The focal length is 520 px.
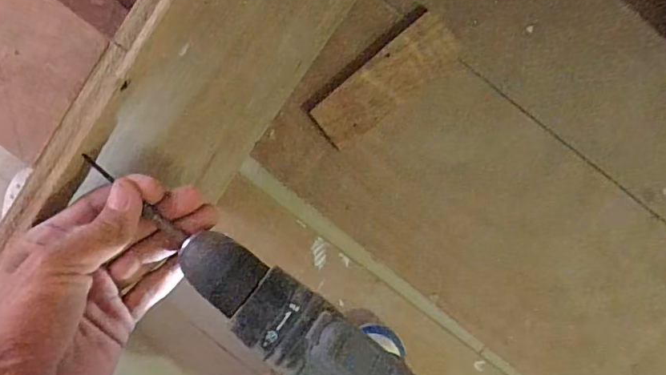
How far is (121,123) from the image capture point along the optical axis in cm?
33.1

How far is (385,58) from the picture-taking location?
891 mm

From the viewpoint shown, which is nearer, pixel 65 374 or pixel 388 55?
pixel 65 374

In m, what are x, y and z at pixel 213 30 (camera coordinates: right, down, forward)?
(-0.088, -0.115, 0.375)

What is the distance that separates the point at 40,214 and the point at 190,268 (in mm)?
99

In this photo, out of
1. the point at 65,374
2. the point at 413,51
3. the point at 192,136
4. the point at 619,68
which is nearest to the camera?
the point at 65,374

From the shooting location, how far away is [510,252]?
0.920m

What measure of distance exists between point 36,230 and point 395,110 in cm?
68.8

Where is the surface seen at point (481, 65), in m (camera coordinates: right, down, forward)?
(0.258, -0.214, 0.930)

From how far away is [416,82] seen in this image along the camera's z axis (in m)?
0.893

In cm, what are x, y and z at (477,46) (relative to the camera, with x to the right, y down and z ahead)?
(24.8, -24.5, 91.8)

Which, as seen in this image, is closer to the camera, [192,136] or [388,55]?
[192,136]

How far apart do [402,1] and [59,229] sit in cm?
72.5

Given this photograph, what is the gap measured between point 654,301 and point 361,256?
493 millimetres

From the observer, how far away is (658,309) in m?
0.913

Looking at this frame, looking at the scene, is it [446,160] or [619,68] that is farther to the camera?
[619,68]

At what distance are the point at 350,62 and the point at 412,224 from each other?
0.988ft

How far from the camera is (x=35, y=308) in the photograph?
0.243m

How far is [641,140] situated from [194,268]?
0.959 m

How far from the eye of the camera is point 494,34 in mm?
923

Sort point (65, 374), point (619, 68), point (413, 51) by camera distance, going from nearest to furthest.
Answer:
point (65, 374), point (413, 51), point (619, 68)

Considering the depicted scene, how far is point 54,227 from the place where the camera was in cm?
29.5

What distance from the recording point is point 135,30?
11.41 inches
